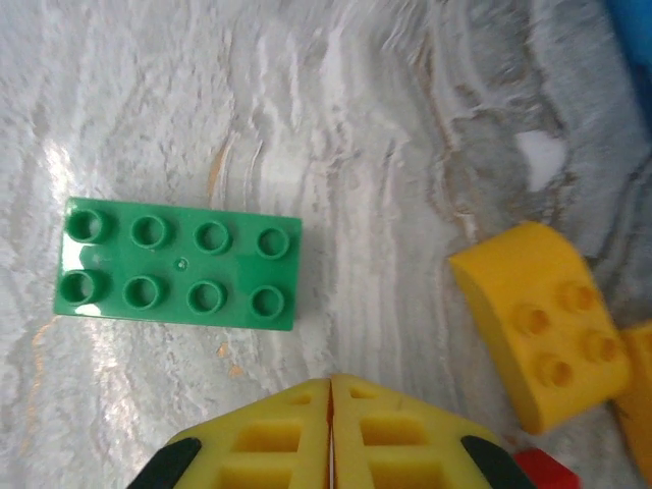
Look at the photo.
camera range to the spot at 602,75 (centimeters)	14.4
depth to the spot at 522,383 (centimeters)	11.8
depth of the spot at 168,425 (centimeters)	12.2
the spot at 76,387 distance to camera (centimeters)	12.0
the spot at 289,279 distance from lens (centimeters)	11.0
